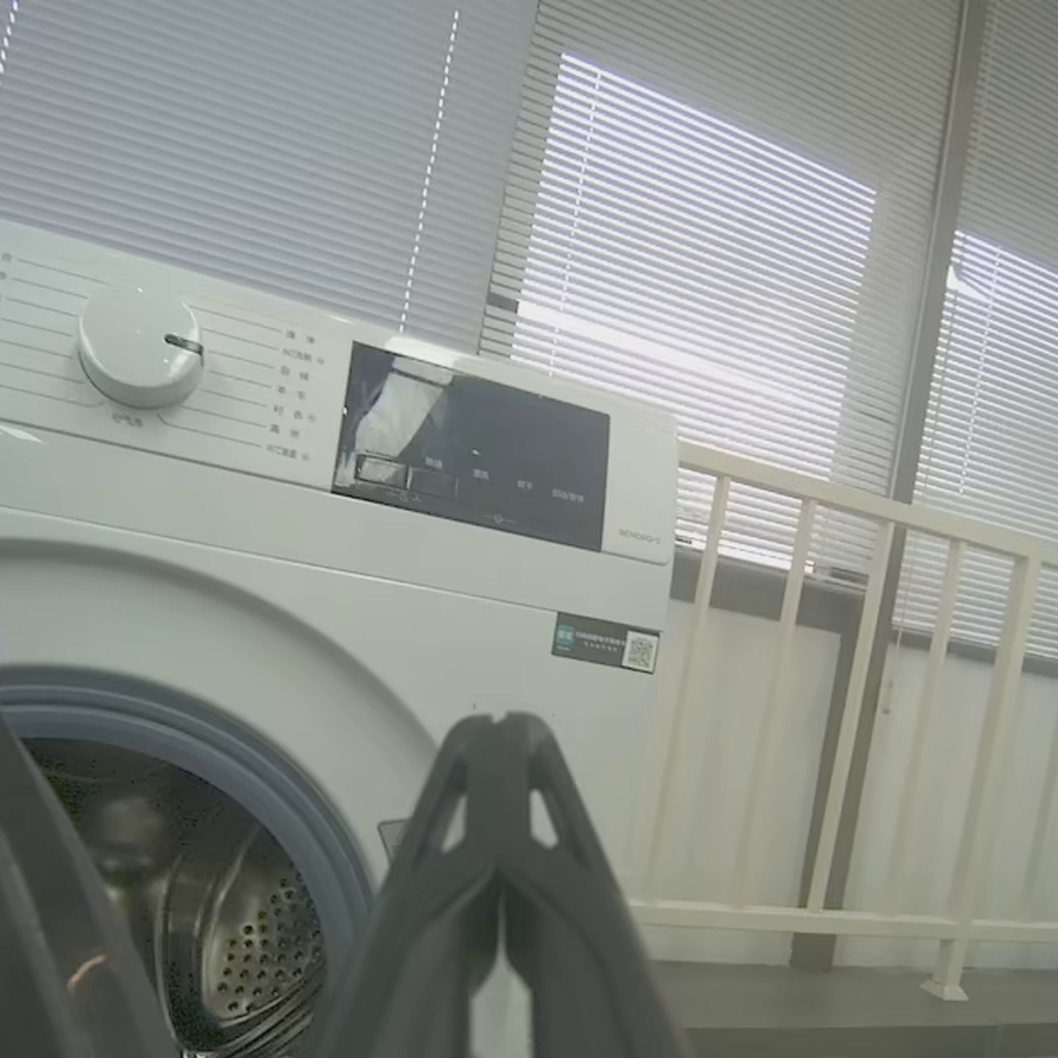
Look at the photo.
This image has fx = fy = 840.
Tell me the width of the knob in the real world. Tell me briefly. Around 2.2 in, I'd say.
